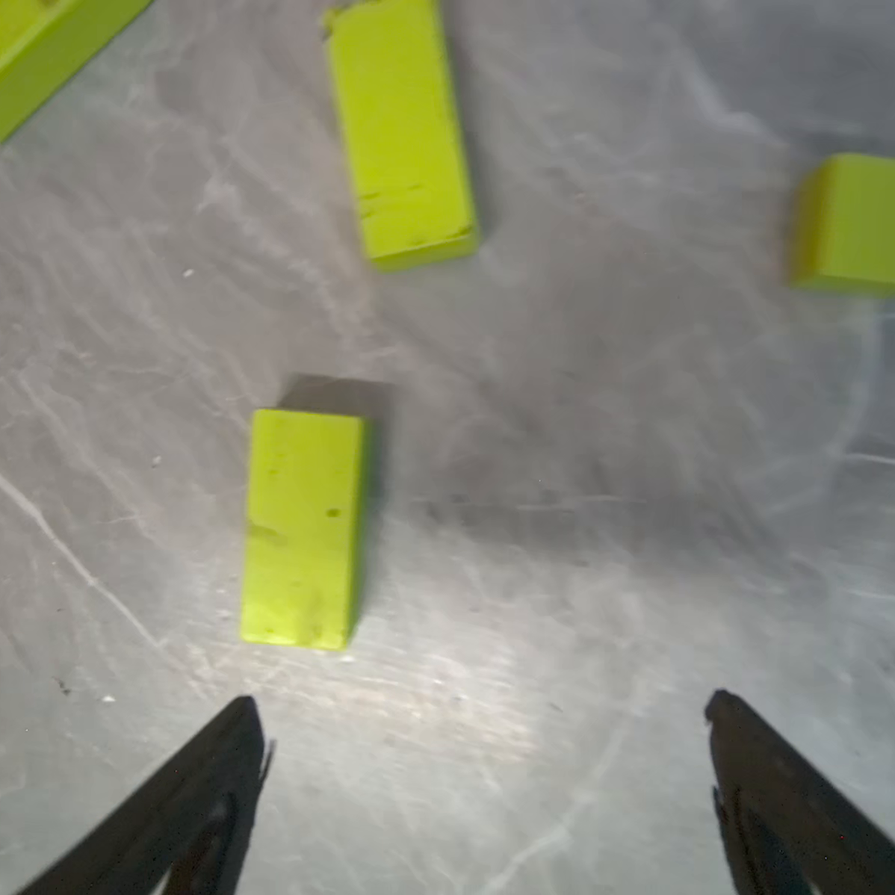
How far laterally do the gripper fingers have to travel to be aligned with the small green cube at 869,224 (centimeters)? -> 10.0 cm to the right
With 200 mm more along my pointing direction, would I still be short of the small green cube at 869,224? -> no
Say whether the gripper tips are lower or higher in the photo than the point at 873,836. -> higher
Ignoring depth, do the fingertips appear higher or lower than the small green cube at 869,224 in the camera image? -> lower
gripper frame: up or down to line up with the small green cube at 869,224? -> up
